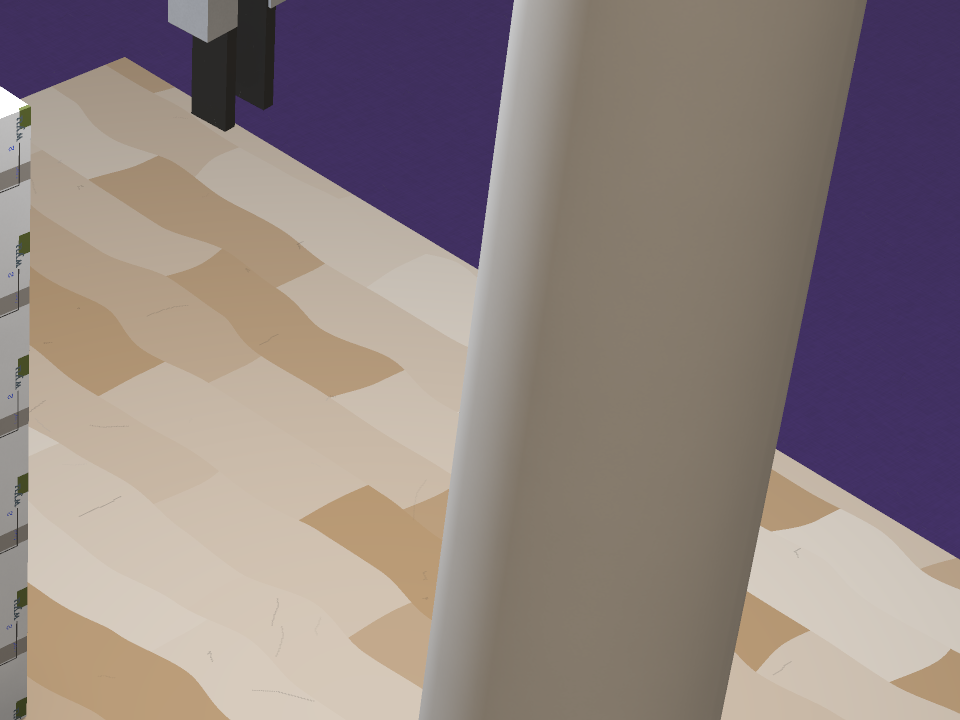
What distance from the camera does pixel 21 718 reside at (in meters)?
1.783

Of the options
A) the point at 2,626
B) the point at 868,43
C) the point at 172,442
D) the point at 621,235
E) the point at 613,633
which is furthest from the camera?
the point at 868,43

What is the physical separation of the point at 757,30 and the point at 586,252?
71 millimetres

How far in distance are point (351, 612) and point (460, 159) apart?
7.064 feet

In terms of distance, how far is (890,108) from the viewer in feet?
13.512

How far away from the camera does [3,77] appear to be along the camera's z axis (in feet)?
13.330

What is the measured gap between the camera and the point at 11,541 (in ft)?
5.674

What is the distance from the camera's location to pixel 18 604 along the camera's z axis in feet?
5.741

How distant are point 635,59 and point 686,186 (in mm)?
34

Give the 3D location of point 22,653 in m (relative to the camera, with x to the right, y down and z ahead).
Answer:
(-0.184, 0.118, 1.765)

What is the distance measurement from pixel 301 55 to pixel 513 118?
126.69 inches

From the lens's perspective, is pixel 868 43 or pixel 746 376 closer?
pixel 746 376

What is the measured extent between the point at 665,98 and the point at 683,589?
14.8 cm

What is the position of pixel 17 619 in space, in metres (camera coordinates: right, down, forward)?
(-0.185, 0.104, 1.753)

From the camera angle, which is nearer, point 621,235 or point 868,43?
point 621,235

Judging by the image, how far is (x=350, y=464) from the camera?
1949 millimetres

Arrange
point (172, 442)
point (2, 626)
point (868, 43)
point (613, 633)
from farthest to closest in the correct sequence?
point (868, 43)
point (172, 442)
point (2, 626)
point (613, 633)

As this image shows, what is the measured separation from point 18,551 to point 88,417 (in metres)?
0.237

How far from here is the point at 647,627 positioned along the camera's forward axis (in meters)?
1.003

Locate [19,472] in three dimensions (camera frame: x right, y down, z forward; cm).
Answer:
(-18.0, 4.4, 171.4)

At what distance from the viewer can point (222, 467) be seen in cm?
194.1

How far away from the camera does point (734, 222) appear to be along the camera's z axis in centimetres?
91.9
